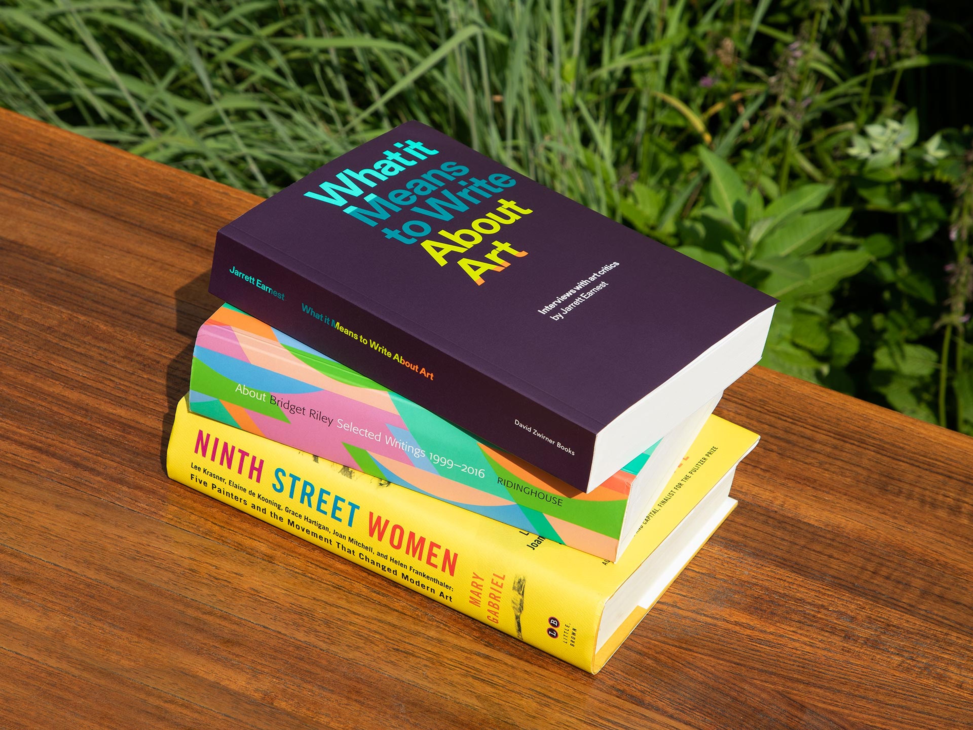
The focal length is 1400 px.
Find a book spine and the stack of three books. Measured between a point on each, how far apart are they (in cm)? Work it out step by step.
Book spine: pixel (395, 435), depth: about 59.4 cm
Stack of three books: pixel (475, 390), depth: about 56.2 cm
Difference in the image plane: about 3.9 cm
Depth difference = 59.4 - 56.2 = 3.2 cm
Distance = sqrt(difference in the image plane^2 + depth difference^2) = sqrt(3.9^2 + 3.2^2) = 5.0 cm
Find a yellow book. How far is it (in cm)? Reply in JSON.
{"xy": [464, 539], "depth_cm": 58.8}
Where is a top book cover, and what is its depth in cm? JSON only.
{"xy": [490, 301], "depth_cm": 58.8}
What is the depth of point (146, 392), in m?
0.692
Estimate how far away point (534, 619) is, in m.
0.582
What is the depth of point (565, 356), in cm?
56.5
